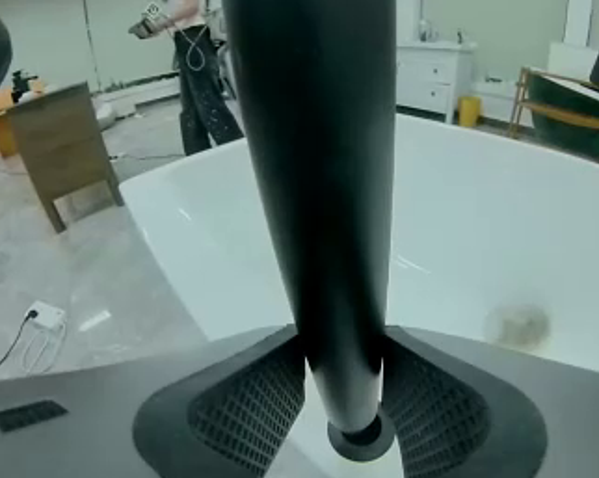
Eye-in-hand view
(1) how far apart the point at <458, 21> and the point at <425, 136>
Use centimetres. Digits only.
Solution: 259.9
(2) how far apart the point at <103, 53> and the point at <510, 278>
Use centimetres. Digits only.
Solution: 559.5
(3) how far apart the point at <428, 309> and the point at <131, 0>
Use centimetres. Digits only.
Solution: 564.4
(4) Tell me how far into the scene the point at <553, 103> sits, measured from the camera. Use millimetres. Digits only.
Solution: 1245
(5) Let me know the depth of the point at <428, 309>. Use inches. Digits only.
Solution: 28.2
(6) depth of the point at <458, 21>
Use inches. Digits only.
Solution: 78.0
